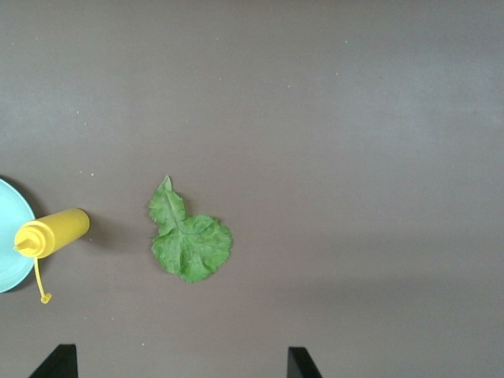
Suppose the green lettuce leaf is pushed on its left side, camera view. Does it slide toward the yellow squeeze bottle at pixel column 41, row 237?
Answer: no
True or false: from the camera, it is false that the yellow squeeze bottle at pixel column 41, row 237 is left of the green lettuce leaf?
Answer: false
